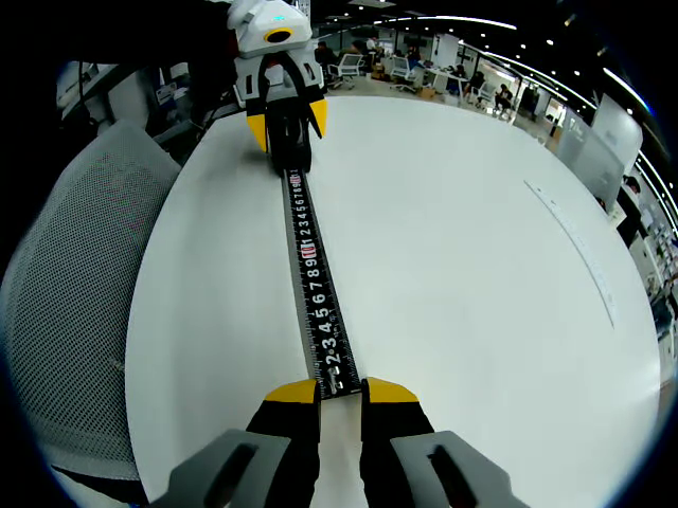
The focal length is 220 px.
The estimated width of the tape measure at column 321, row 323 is 0.026 metres.
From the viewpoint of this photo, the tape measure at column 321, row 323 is 0.139 metres away.
